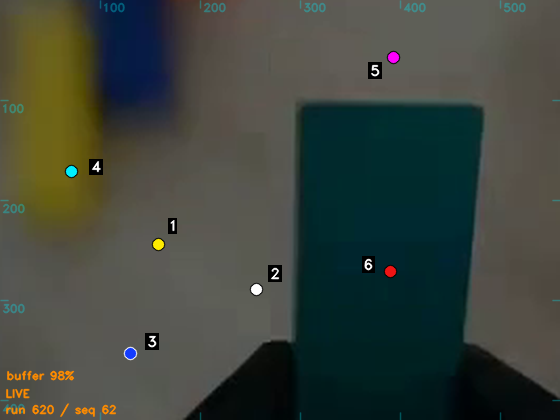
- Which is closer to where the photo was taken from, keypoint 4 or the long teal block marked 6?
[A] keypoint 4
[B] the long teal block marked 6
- B
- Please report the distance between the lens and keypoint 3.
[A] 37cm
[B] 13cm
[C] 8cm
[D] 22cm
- D
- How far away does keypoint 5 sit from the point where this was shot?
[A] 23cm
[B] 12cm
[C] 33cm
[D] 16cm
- A
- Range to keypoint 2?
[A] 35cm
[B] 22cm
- B
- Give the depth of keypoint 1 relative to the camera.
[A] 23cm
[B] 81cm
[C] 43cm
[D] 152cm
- A
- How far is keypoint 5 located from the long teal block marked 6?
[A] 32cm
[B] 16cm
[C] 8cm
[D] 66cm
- B
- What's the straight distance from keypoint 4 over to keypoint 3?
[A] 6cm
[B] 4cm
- A
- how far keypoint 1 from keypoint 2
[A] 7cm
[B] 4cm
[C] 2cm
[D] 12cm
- B
